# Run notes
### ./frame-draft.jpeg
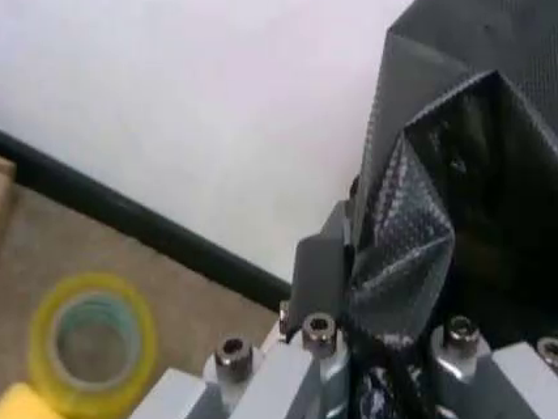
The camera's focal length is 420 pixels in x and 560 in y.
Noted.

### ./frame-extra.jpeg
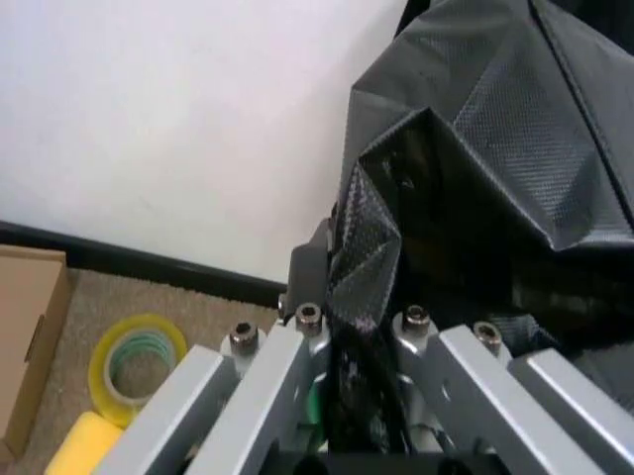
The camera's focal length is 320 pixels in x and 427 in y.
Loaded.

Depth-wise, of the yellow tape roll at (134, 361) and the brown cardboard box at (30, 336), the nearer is the brown cardboard box.
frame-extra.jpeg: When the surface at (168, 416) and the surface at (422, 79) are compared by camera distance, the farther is the surface at (422, 79).
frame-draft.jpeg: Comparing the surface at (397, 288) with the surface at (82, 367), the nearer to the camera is the surface at (397, 288).
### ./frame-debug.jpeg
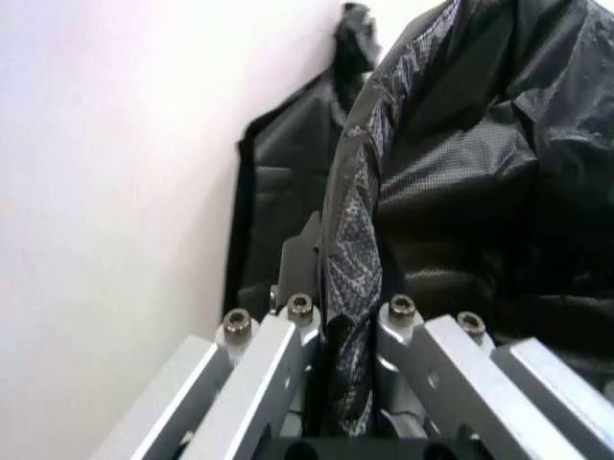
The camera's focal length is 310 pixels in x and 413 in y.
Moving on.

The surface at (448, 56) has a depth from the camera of 13.2 cm.
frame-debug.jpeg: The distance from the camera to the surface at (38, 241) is 32.2 cm.
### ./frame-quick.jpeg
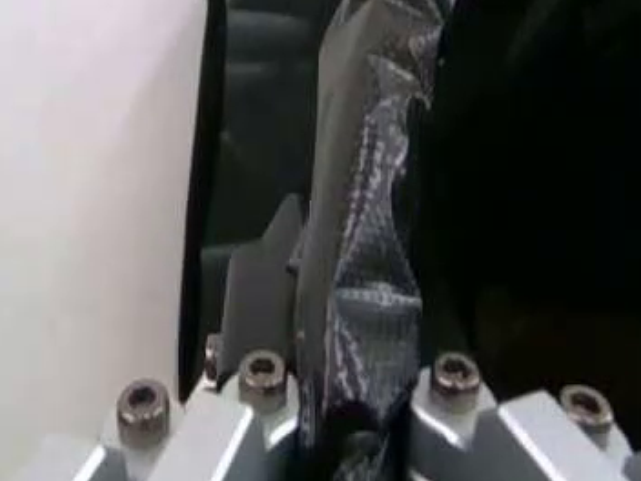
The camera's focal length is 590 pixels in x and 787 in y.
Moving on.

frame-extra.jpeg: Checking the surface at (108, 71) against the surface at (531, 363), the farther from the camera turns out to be the surface at (108, 71).
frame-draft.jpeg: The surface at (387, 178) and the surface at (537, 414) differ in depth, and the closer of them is the surface at (537, 414).
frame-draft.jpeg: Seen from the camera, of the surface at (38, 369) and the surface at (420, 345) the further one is the surface at (38, 369).
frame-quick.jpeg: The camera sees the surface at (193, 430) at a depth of 8.2 cm.
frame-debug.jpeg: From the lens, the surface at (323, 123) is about 43.8 cm away.
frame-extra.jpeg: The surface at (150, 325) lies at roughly 47.4 cm from the camera.
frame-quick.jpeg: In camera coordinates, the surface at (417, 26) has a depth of 11.6 cm.
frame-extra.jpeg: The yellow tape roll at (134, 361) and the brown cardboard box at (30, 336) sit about 12.3 cm from each other.
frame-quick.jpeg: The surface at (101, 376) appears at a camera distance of 45.7 cm.
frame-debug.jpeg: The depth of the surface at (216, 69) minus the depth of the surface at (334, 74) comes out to -6.1 cm.
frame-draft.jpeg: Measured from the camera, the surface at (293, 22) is 39.7 cm away.
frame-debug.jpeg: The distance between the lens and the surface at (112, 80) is 32.8 cm.
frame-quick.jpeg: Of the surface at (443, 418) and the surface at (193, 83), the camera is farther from the surface at (193, 83).
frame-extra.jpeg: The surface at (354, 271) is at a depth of 10.4 cm.
